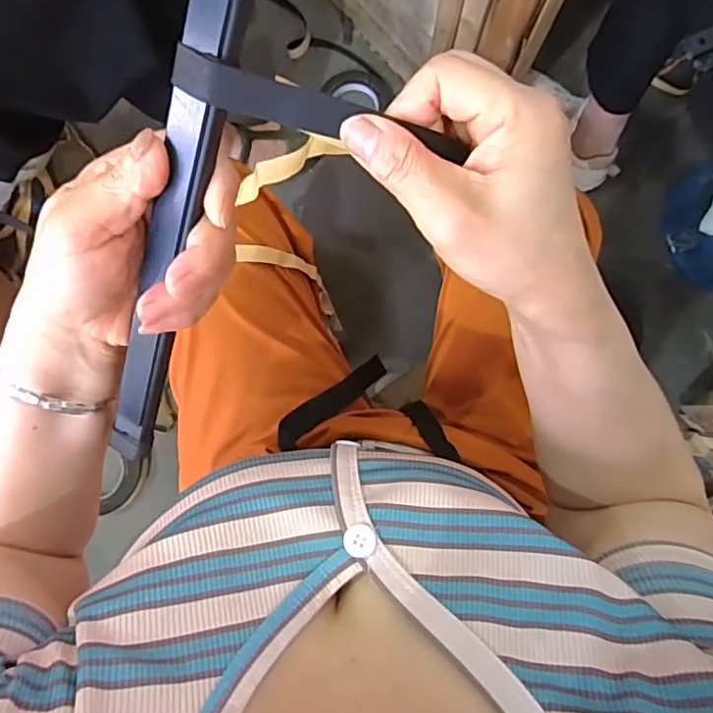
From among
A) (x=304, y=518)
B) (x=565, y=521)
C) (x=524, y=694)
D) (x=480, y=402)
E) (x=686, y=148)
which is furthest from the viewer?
(x=686, y=148)

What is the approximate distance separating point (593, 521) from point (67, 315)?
0.293 meters

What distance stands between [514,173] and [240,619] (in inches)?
8.38

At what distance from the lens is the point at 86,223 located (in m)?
0.220

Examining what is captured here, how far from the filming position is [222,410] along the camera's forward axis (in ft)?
1.638

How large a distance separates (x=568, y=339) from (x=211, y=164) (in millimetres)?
168

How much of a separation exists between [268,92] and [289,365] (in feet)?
1.049

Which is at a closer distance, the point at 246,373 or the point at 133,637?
the point at 133,637

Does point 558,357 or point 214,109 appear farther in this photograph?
point 558,357

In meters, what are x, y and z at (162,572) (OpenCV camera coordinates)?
(-0.086, 0.096, 0.247)

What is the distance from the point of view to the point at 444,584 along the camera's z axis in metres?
0.246

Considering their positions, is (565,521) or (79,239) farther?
(565,521)

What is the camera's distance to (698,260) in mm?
909

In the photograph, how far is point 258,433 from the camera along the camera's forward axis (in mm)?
502

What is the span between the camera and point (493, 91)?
203 millimetres

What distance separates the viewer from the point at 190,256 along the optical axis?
0.759ft

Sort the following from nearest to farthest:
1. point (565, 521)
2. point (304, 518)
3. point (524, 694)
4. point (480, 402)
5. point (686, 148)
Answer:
point (524, 694) < point (304, 518) < point (565, 521) < point (480, 402) < point (686, 148)

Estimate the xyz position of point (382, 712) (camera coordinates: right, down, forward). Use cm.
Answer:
(1.0, 13.7, 21.4)

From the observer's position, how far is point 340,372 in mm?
557

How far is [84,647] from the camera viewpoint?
0.210 m

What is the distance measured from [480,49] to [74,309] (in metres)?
0.725

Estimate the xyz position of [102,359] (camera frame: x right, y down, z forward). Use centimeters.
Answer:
(-12.7, 0.2, 28.0)
